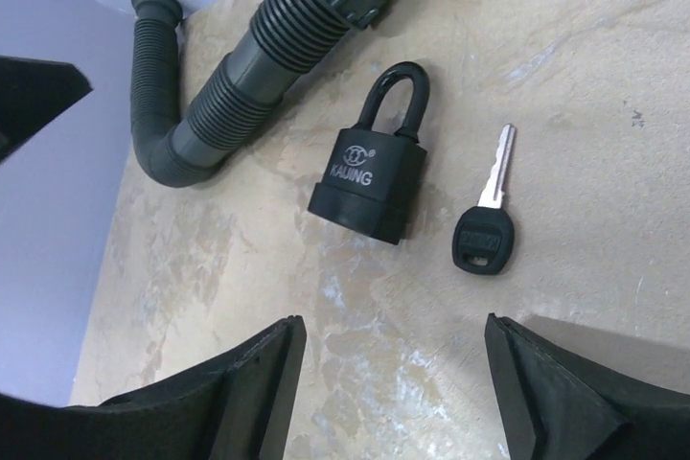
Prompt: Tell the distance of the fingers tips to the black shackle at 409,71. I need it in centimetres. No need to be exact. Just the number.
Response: 13

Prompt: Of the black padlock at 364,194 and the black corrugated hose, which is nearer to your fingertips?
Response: black padlock

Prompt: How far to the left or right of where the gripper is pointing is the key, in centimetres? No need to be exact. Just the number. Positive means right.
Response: 4

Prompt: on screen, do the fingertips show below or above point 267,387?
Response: above

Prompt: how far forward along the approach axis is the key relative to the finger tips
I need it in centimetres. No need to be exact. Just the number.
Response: 4

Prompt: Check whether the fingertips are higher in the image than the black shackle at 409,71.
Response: no

